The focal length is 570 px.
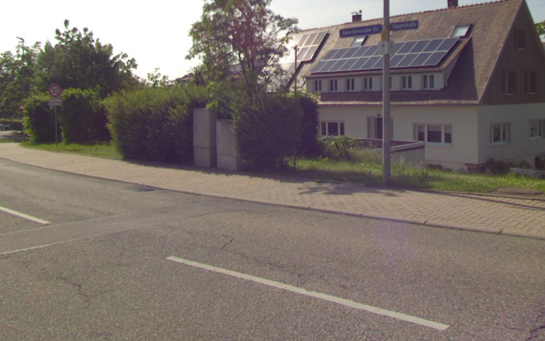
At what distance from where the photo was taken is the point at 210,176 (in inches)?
523

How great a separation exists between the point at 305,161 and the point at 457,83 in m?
21.1

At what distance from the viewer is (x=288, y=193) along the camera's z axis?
34.2ft

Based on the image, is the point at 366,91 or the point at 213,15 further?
the point at 366,91

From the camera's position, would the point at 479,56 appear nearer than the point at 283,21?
No

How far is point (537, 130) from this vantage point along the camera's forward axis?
38.6 m

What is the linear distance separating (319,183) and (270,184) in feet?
3.29

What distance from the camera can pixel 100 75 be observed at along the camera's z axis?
4194 cm

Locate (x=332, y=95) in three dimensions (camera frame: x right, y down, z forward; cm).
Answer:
(437, -530, 4124)

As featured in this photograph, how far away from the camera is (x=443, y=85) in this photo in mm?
34737

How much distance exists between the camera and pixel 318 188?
10821 millimetres

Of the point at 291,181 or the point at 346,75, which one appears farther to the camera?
the point at 346,75

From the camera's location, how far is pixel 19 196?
435 inches

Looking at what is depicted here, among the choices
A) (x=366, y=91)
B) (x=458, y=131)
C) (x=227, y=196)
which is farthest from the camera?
(x=366, y=91)

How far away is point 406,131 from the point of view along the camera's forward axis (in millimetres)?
36805

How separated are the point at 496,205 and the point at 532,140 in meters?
32.1

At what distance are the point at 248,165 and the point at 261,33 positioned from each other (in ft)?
11.3

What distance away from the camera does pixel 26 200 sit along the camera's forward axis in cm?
1040

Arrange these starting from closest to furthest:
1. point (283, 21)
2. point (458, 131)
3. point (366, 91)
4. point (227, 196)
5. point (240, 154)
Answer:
point (227, 196), point (240, 154), point (283, 21), point (458, 131), point (366, 91)

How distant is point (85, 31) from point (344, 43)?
1985cm

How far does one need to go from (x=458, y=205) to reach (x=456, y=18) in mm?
32408

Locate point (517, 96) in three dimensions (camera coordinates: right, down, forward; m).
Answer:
(15.30, -4.51, 35.92)

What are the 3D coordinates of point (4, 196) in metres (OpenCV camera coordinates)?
(-5.16, 0.49, 10.89)
